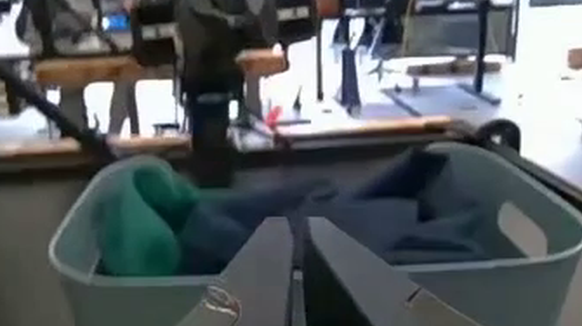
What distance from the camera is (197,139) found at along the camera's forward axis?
2.465 ft

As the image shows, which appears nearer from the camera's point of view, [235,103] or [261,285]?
[261,285]

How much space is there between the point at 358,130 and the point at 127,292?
630 mm

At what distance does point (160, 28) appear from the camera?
0.546 m

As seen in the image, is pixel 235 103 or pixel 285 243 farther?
pixel 235 103

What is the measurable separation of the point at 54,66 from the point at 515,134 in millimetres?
1403

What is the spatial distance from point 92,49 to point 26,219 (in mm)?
1409

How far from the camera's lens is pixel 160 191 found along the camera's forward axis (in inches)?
14.66

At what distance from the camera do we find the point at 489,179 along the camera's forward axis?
0.376 metres

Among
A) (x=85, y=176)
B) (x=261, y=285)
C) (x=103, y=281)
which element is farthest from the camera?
(x=85, y=176)

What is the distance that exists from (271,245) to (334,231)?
0.012 meters

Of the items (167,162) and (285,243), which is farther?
(167,162)

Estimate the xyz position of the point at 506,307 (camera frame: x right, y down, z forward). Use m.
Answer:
(0.101, 0.068, 0.275)

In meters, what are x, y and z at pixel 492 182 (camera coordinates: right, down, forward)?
(0.129, 0.013, 0.374)

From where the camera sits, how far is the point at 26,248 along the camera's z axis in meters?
0.541

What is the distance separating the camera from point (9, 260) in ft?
1.699

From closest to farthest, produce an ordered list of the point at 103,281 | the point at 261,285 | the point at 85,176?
the point at 261,285, the point at 103,281, the point at 85,176

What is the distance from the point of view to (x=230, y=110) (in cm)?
74.5

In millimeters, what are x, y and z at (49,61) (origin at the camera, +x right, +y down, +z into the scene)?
(-779, -328, 1773)

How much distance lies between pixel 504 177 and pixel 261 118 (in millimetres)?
530

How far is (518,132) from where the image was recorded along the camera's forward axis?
81.4 cm

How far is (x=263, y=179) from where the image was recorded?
0.708 m

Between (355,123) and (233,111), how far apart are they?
0.740ft
